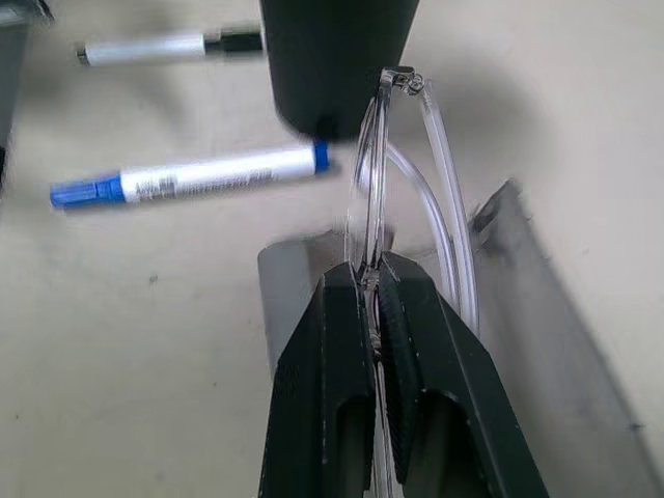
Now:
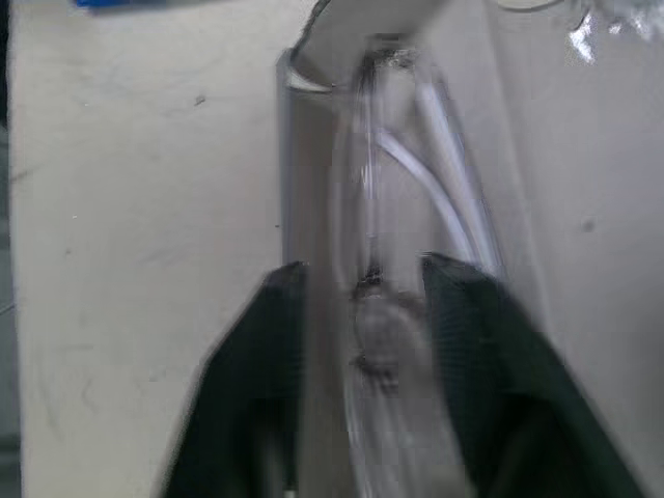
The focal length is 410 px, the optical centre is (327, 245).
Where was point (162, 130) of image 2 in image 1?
[117, 304]
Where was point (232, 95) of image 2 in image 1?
[179, 276]
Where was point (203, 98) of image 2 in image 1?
[156, 277]
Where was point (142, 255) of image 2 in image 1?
[90, 416]
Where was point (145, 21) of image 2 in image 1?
[110, 217]
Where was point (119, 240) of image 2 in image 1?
[70, 403]
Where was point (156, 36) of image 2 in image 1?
[118, 229]
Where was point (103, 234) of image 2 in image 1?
[54, 399]
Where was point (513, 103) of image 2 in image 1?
hidden
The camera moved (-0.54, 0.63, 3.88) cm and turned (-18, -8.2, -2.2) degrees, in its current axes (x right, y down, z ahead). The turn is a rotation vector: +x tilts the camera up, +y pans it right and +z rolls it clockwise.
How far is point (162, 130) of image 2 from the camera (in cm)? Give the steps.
In image 1: (117, 304)
Lens distortion: small
Without the rotation = (117, 304) rotated by (18, 8.2, 2.2) degrees = (186, 168)
Parallax in y = 168 - 130 = 38 px
Pixels from centre = 168 - 245 = -77 px
Depth = (focal length * move down - pixels from centre * move ahead) / parallax = (410 * 0.63 - (-77) * 3.88) / 38 = (258.3 - (-298.76)) / 38 = 557.06 / 38 = 14.7 cm
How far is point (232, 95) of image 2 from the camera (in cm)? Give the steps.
In image 1: (179, 276)
Lens distortion: small
Without the rotation = (179, 276) rotated by (18, 8.2, 2.2) degrees = (241, 142)
Parallax in y = 142 - 95 = 47 px
Pixels from centre = 142 - 245 = -103 px
Depth = (focal length * move down - pixels from centre * move ahead) / parallax = (410 * 0.63 - (-103) * 3.88) / 47 = (258.3 - (-399.64)) / 47 = 657.94 / 47 = 14.0 cm
